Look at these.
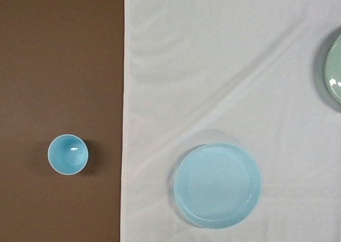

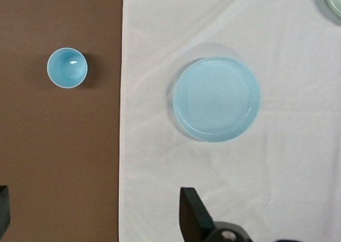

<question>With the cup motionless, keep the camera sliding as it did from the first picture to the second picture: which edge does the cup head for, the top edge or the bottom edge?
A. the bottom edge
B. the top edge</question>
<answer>B</answer>
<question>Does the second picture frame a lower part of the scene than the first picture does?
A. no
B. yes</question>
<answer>B</answer>
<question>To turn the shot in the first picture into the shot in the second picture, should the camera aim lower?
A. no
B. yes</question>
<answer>B</answer>
